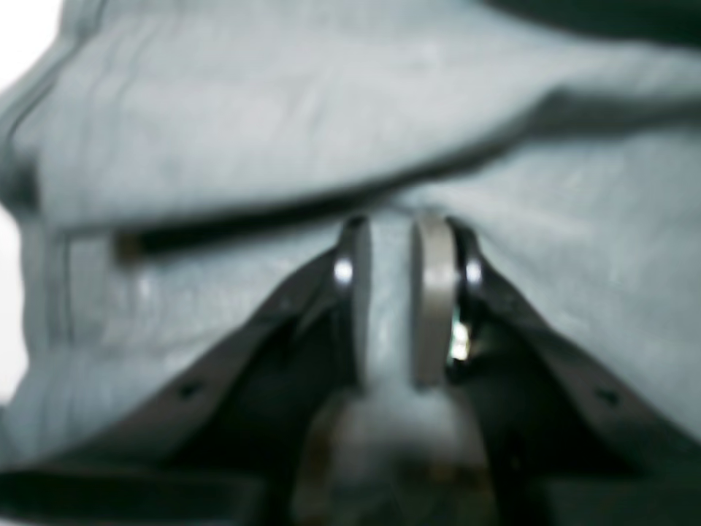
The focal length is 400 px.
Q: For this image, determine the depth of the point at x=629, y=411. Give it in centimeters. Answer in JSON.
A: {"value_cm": 5.4}
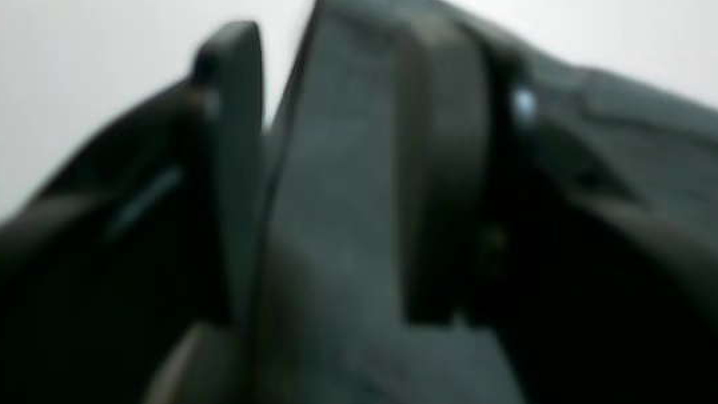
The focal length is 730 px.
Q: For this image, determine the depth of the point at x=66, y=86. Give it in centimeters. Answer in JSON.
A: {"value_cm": 17.9}
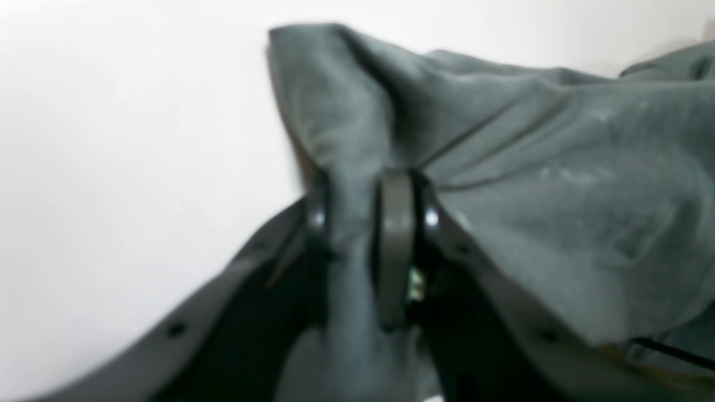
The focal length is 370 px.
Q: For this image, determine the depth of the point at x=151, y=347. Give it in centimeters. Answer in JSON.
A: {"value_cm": 5.9}
